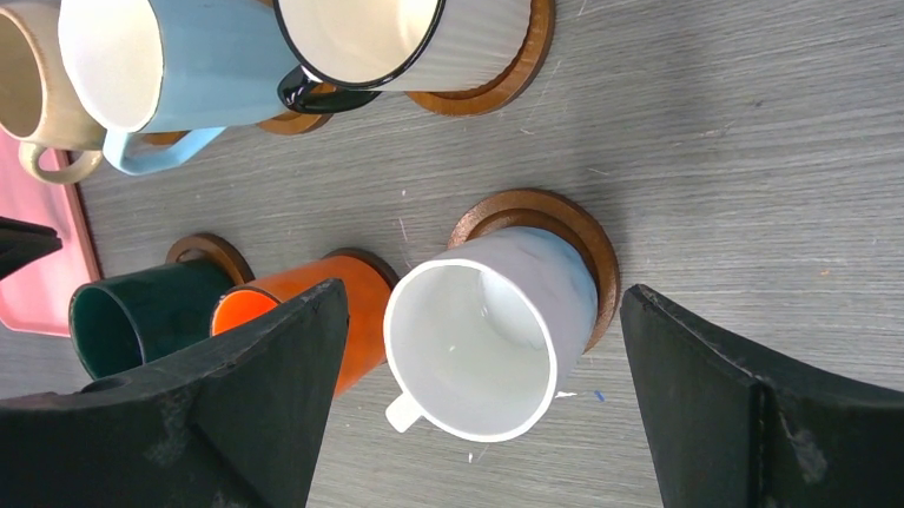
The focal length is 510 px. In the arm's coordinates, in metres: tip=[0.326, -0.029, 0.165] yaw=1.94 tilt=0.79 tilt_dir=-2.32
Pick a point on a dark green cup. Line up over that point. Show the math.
Dark green cup: at (140, 312)
Spot straight below the gripper: (597, 219)
Error right in the picture ≈ -0.298 m
Error up in the picture ≈ -0.074 m
Picture right, in the arm's axes = (cos(yaw), sin(yaw)) = (cos(1.94), sin(1.94)) = (-0.361, 0.933)
Picture up, in the arm's axes = (-sin(yaw), cos(yaw)) = (-0.933, -0.361)
Move = error right · picture right + error up · picture up = -0.298 · (-0.361, 0.933) + (-0.074) · (-0.933, -0.361) = (0.177, -0.251) m
New position = tip + move = (0.326, -0.029) + (0.177, -0.251) = (0.503, -0.280) m
Length of the move = √(0.177² + (-0.251)²) = 0.307 m
Lined up before moving (within 0.02 m)? 0.307 ≥ 0.02, so no
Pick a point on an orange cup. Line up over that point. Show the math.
Orange cup: at (351, 265)
Spot straight below the gripper: (597, 219)
Error right in the picture ≈ -0.160 m
Error up in the picture ≈ -0.040 m
Picture right, in the arm's axes = (cos(yaw), sin(yaw)) = (cos(1.94), sin(1.94)) = (-0.361, 0.933)
Picture up, in the arm's axes = (-sin(yaw), cos(yaw)) = (-0.933, -0.361)
Move = error right · picture right + error up · picture up = -0.160 · (-0.361, 0.933) + (-0.040) · (-0.933, -0.361) = (0.095, -0.135) m
New position = tip + move = (0.326, -0.029) + (0.095, -0.135) = (0.421, -0.164) m
Length of the move = √(0.095² + (-0.135)²) = 0.165 m
Lined up before moving (within 0.02 m)? 0.165 ≥ 0.02, so no
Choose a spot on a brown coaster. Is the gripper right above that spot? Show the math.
Brown coaster: at (519, 208)
Spot straight below the gripper: (597, 219)
Error right in the picture ≈ -0.044 m
Error up in the picture ≈ 0.004 m
Picture right, in the arm's axes = (cos(yaw), sin(yaw)) = (cos(1.94), sin(1.94)) = (-0.361, 0.933)
Picture up, in the arm's axes = (-sin(yaw), cos(yaw)) = (-0.933, -0.361)
Move = error right · picture right + error up · picture up = -0.044 · (-0.361, 0.933) + 0.004 · (-0.933, -0.361) = (0.012, -0.042) m
New position = tip + move = (0.326, -0.029) + (0.012, -0.042) = (0.338, -0.071) m
Length of the move = √(0.012² + (-0.042)²) = 0.044 m
Lined up (within 0.02 m)? 0.044 ≥ 0.02, so no
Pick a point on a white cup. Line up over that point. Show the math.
White cup: at (404, 13)
Spot straight below the gripper: (597, 219)
Error right in the picture ≈ -0.110 m
Error up in the picture ≈ 0.114 m
Picture right, in the arm's axes = (cos(yaw), sin(yaw)) = (cos(1.94), sin(1.94)) = (-0.361, 0.933)
Picture up, in the arm's axes = (-sin(yaw), cos(yaw)) = (-0.933, -0.361)
Move = error right · picture right + error up · picture up = -0.110 · (-0.361, 0.933) + 0.114 · (-0.933, -0.361) = (-0.067, -0.144) m
New position = tip + move = (0.326, -0.029) + (-0.067, -0.144) = (0.259, -0.173) m
Length of the move = √((-0.067)² + (-0.144)²) = 0.159 m
Lined up before moving (within 0.02 m)? 0.159 ≥ 0.02, so no
